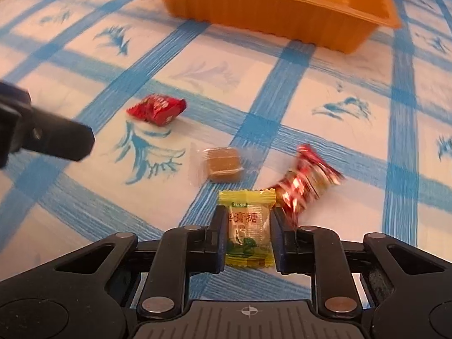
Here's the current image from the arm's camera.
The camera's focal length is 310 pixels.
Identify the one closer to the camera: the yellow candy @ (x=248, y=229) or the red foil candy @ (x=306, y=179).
yellow candy

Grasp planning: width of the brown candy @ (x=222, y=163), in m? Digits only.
0.023

